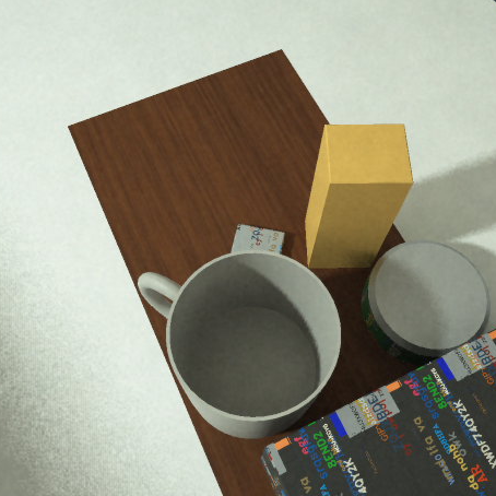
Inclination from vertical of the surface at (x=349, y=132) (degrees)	90
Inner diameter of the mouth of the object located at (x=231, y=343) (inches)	3.6
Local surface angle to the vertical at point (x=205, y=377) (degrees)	90
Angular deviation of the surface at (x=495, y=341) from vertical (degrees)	90
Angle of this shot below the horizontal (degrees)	66
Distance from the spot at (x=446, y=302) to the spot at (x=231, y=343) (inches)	6.0
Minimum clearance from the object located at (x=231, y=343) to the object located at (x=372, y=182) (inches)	1.5
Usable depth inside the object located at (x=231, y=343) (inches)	3.7
